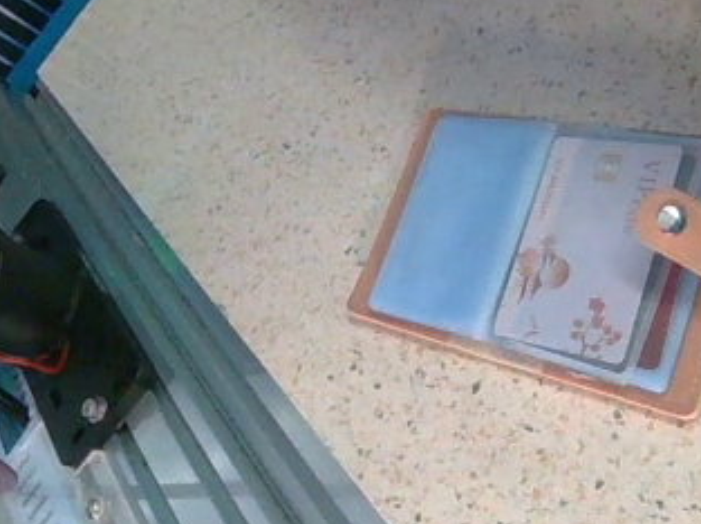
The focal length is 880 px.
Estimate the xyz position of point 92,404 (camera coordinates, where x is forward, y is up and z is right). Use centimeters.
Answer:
(46.9, -7.3, -13.4)

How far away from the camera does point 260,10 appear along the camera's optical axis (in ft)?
1.771

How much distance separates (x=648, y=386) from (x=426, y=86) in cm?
19.2

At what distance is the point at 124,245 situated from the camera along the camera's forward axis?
53.2 cm

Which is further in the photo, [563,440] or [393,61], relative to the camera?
[393,61]

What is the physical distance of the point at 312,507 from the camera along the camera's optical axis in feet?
1.239

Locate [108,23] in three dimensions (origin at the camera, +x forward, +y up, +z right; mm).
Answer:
(657, 183, -185)

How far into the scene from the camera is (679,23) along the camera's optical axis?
1.159ft

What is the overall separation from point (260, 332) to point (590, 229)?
17.5 centimetres

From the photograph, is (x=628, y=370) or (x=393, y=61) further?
(x=393, y=61)

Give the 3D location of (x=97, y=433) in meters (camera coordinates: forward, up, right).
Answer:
(0.466, -0.088, -0.131)

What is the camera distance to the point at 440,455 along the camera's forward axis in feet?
1.150

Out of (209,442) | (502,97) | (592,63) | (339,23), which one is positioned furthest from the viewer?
(339,23)

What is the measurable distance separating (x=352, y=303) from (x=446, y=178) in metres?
0.070

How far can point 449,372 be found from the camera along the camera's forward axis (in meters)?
0.362

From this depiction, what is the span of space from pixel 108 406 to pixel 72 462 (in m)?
0.035

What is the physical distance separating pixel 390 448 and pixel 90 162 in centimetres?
33.2

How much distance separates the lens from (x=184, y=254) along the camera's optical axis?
494 mm

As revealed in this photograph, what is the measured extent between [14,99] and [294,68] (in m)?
0.323

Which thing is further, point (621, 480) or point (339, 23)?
point (339, 23)

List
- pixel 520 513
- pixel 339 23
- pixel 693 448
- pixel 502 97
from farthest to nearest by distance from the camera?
pixel 339 23, pixel 502 97, pixel 520 513, pixel 693 448

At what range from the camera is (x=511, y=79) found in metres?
0.397

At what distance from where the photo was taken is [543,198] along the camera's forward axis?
1.151 feet
